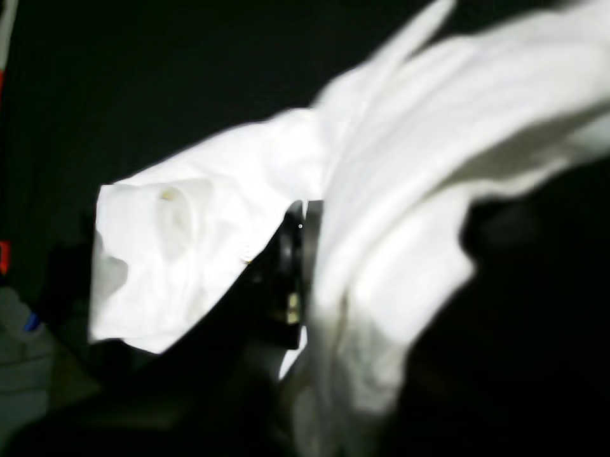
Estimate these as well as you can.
the point at (183, 65) z-depth = 303 millimeters
the point at (276, 80) z-depth = 241 millimeters
the point at (76, 339) camera range = 448 millimeters
the point at (344, 35) depth from viewpoint = 209 millimeters
more remote of the point at (233, 114) and the point at (179, 19) = the point at (179, 19)
